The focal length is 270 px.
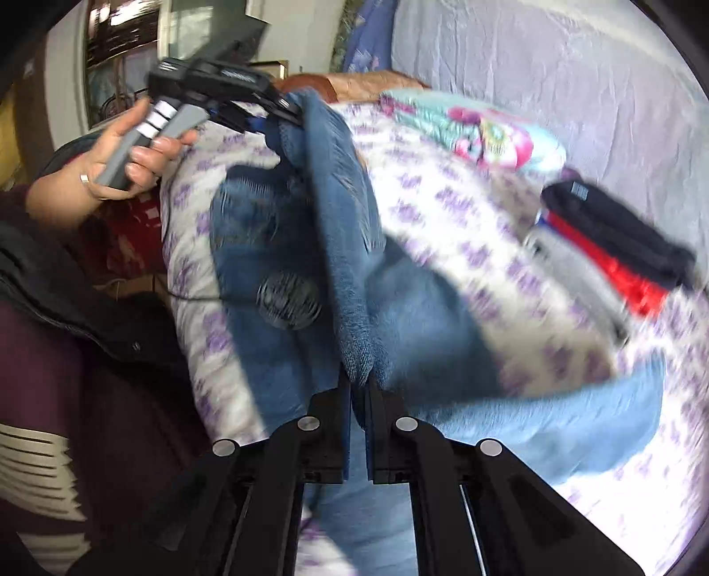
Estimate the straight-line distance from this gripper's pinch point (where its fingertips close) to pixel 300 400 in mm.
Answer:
68

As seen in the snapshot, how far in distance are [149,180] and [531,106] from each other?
1.01 metres

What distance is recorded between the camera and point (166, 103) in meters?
0.16

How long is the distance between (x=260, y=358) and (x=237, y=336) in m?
0.03

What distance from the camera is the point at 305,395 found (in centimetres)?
17.7

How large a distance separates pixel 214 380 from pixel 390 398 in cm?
15.7

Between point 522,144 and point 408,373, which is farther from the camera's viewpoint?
point 522,144

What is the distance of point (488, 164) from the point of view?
0.48 meters

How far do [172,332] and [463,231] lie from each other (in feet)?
1.30

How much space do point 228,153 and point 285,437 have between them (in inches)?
18.69

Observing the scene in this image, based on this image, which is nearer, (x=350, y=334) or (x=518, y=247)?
(x=350, y=334)

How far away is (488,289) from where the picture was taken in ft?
0.92

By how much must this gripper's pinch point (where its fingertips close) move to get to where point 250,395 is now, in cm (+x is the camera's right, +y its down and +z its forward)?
(-7.7, 3.1, 4.9)

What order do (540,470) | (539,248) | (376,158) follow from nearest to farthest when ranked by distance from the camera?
(540,470), (539,248), (376,158)

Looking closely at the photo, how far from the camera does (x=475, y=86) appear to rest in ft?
2.33

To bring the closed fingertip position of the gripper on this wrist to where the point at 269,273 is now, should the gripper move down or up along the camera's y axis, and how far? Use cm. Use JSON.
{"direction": "up", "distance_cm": 6.2}

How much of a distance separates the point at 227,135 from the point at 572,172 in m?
0.95

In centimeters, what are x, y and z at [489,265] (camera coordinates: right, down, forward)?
(16.6, -4.5, 30.8)

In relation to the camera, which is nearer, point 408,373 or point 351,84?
point 408,373

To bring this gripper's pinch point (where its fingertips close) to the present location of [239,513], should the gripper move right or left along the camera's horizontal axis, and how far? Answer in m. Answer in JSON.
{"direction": "left", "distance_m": 0.031}

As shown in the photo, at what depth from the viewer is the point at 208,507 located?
4.1 centimetres

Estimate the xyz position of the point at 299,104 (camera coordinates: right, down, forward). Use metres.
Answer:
(-0.054, -0.190, 0.208)

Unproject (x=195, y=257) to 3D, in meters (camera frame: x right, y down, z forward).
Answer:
(-0.174, -0.048, 0.258)

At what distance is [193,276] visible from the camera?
0.25m

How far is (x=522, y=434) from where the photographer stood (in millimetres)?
162

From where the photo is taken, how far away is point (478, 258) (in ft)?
1.02

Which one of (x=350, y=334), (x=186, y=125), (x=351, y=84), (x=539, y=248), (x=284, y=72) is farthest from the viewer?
(x=284, y=72)
